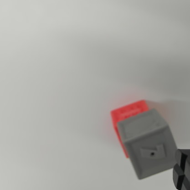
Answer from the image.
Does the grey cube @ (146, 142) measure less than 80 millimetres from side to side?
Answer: yes
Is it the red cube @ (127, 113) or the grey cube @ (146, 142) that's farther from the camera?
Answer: the red cube
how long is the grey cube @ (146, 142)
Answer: 2.9 inches
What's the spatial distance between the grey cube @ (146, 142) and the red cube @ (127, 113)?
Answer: 3.2 inches
